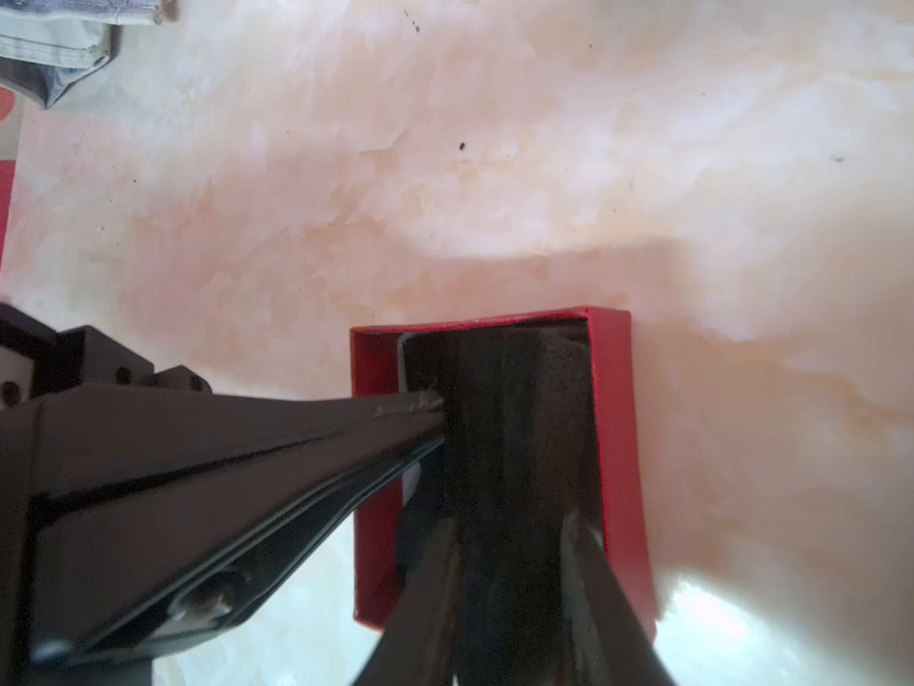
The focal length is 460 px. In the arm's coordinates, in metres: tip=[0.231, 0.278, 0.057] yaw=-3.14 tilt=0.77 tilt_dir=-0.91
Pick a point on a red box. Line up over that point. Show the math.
Red box: at (636, 572)
Where the gripper would land: (525, 532)
Offset right in the picture ≈ 0.018 m
Offset up in the picture ≈ -0.012 m
Picture right, in the arm's axes = (cos(yaw), sin(yaw)) = (cos(-3.14), sin(-3.14)) = (-1.000, -0.002)
Picture up, in the arm's axes = (-sin(yaw), cos(yaw)) = (0.002, -1.000)
Move = offset right × picture right + offset up × picture up = 0.018 × (-1.000, -0.002) + (-0.012) × (0.002, -1.000) = (-0.018, 0.012) m
Goal = tip + move = (0.231, 0.278) + (-0.018, 0.012) = (0.213, 0.290) m
Length of the move = √((-0.018)² + 0.012²) = 0.022 m
Already lined up (within 0.02 m)? 0.022 ≥ 0.02, so no
